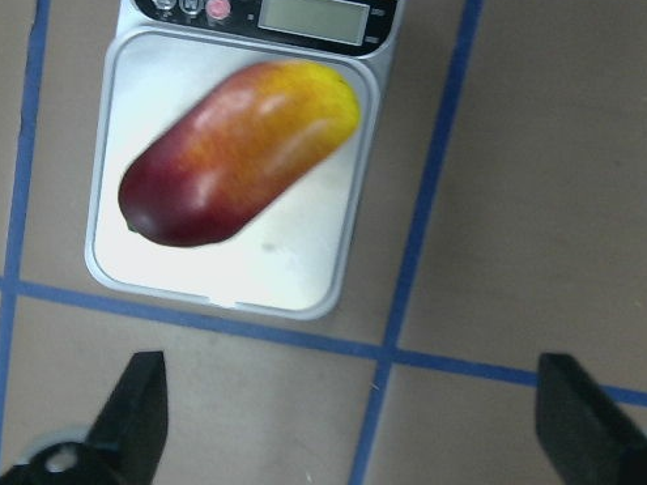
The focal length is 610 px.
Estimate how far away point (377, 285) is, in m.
0.37
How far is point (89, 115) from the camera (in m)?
0.35
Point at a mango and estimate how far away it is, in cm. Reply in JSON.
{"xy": [277, 115], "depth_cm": 28.7}
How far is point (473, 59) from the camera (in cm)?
34.2
